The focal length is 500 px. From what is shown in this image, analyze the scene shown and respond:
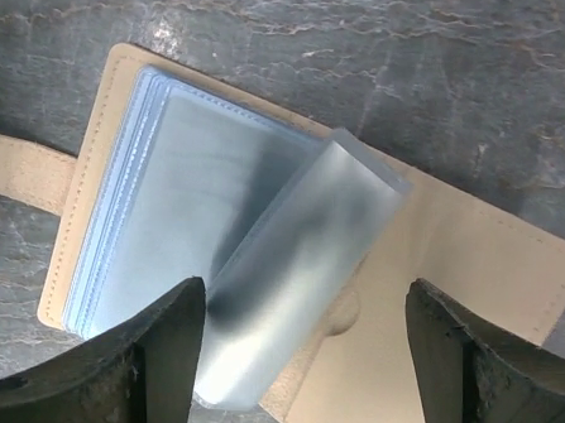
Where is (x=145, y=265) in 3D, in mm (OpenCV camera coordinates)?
(-46, 18, 170)

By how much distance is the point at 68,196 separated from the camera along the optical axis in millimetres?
172

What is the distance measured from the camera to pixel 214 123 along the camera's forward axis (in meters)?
0.159

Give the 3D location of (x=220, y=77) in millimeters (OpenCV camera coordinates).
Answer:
(-19, -42, 161)

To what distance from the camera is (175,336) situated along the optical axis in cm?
11.7

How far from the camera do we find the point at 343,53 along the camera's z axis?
0.157 metres

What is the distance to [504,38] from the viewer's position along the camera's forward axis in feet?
0.504

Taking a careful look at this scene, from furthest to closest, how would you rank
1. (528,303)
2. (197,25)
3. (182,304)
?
(528,303) > (197,25) > (182,304)

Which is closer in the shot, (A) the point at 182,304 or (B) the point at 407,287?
(A) the point at 182,304

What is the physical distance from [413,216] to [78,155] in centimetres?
11.5

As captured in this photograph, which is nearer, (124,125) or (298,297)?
(298,297)

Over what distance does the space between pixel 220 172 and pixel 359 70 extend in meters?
0.055

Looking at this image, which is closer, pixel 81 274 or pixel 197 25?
pixel 197 25

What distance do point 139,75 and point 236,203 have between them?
0.166ft

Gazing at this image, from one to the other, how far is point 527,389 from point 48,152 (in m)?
0.158

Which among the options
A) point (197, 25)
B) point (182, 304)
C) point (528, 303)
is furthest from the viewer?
point (528, 303)

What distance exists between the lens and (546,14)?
15.1 centimetres

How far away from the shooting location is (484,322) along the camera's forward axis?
0.104 meters

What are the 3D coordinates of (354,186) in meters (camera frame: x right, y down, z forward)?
(0.019, -0.007, 0.133)

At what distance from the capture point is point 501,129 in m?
0.161

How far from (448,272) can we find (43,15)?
6.19 inches

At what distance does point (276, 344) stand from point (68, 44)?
0.371 feet

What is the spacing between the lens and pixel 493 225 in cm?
17.0
